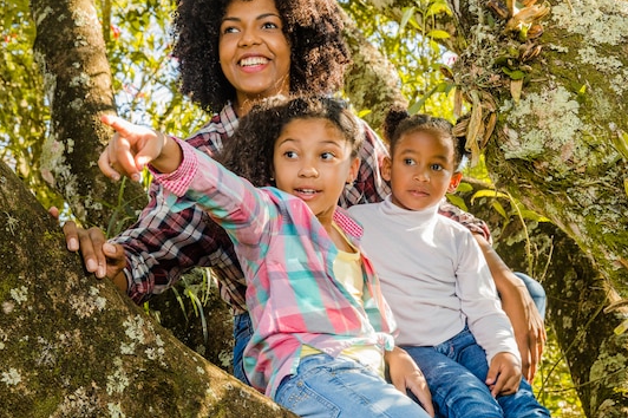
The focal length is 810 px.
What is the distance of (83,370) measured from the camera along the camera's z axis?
125 cm

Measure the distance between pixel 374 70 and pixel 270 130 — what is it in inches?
78.6

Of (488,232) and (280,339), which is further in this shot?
(488,232)

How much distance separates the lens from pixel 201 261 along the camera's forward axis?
2176mm

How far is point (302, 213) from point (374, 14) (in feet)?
12.2

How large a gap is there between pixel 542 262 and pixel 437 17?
1.21 metres

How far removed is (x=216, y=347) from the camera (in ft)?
8.70

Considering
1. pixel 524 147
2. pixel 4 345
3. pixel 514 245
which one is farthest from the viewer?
pixel 514 245

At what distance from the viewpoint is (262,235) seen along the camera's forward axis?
1.85 metres

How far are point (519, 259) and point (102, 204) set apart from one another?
6.18 ft

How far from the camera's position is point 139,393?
1288mm

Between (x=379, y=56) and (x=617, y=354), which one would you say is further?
(x=379, y=56)

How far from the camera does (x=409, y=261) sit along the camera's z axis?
7.95 ft

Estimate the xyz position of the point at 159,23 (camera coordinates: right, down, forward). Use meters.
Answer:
(-0.93, -1.12, 4.88)

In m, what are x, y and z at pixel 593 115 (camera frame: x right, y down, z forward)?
(0.57, -0.19, 1.64)

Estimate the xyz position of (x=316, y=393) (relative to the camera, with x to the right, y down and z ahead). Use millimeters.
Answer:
(6, 382, 1666)

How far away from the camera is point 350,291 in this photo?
76.3 inches

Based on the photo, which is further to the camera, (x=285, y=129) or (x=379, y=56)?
(x=379, y=56)

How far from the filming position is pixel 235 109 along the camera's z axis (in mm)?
2736

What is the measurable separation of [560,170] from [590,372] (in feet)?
5.79

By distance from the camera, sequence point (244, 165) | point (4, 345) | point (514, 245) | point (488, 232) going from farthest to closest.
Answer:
point (514, 245) > point (488, 232) > point (244, 165) > point (4, 345)

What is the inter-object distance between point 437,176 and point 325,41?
716 millimetres

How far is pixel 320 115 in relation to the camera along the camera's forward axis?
2.15 m
